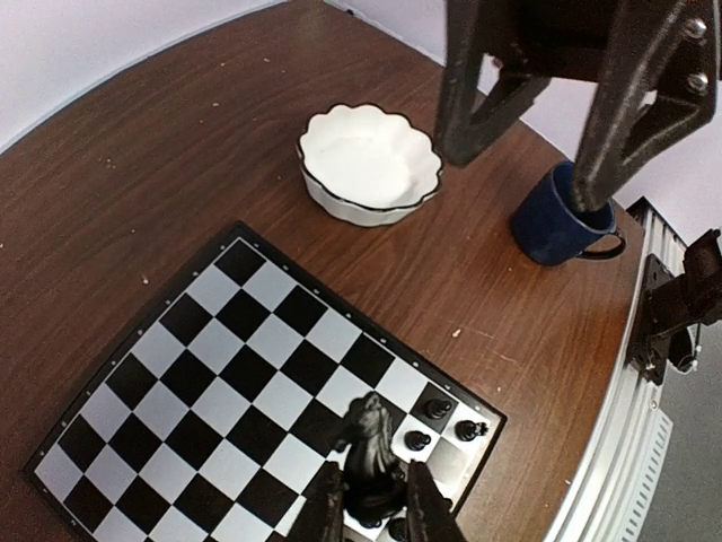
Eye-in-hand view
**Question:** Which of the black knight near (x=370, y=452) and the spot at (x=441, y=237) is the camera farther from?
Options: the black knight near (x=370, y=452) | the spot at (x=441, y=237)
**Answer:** the spot at (x=441, y=237)

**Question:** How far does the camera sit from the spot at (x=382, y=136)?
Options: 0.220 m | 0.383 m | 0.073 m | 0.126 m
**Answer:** 0.383 m

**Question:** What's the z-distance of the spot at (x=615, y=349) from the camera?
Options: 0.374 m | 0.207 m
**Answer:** 0.374 m

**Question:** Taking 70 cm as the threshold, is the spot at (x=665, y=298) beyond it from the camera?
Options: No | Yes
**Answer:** No

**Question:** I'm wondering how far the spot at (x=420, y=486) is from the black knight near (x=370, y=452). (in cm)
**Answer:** 1.5 cm

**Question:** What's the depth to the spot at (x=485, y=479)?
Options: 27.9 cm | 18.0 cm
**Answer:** 27.9 cm

